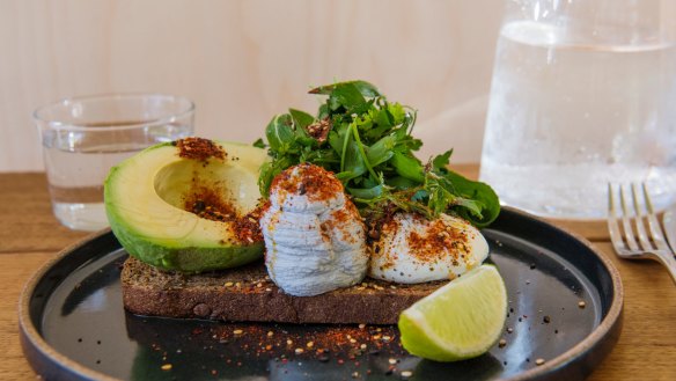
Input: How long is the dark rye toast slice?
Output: 5.4 inches
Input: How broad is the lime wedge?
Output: 1.2 inches
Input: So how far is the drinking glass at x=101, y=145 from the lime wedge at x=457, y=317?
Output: 9.9 inches
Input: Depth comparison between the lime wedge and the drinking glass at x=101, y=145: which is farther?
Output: the drinking glass
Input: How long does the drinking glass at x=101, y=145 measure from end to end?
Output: 3.2 inches
